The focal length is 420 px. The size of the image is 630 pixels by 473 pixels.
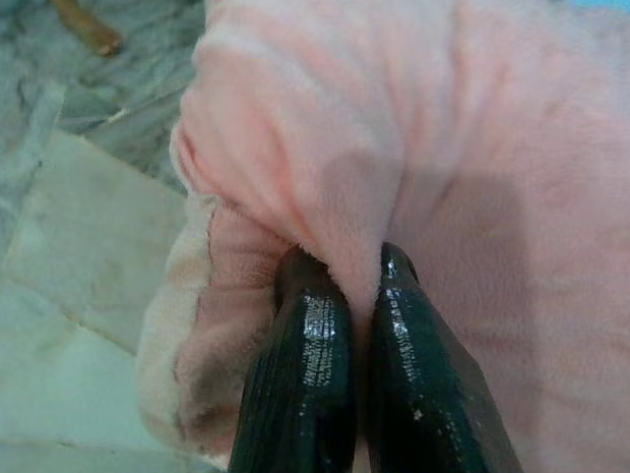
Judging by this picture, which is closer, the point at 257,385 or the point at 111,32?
the point at 257,385

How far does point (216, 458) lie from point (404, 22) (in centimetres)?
11.6

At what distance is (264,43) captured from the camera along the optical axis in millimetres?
95

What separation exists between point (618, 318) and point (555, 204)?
3.1 cm

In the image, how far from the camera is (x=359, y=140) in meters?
0.085

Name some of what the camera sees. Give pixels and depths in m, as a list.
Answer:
- pillow (447,146): 0.112 m

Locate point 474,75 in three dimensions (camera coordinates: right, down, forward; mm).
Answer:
(41, -42, 106)

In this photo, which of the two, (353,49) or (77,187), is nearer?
(353,49)

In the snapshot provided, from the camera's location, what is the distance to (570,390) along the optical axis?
0.089m

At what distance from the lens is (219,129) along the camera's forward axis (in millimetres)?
99

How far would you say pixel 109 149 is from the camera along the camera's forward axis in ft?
2.042

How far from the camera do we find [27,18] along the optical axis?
802 mm

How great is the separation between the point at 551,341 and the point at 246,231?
0.074 m

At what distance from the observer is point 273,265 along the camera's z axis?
0.301ft

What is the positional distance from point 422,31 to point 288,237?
66 millimetres

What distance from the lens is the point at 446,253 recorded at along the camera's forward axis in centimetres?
9.9

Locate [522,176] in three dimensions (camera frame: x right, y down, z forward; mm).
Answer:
(56, -16, 110)

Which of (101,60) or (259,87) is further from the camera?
(101,60)
